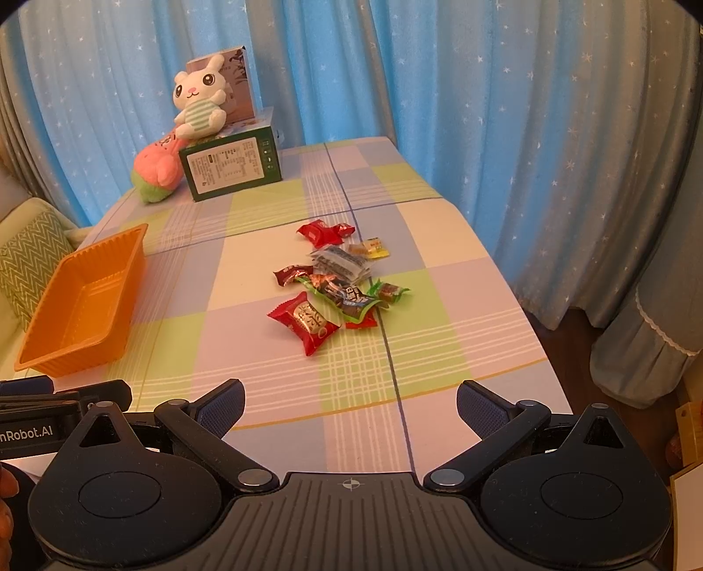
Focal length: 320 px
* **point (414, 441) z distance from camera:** 269 millimeters
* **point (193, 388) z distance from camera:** 325 millimeters
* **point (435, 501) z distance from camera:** 50 millimeters
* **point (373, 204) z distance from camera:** 547 millimeters
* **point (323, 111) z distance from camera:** 860 millimeters
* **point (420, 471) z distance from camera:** 249 millimeters
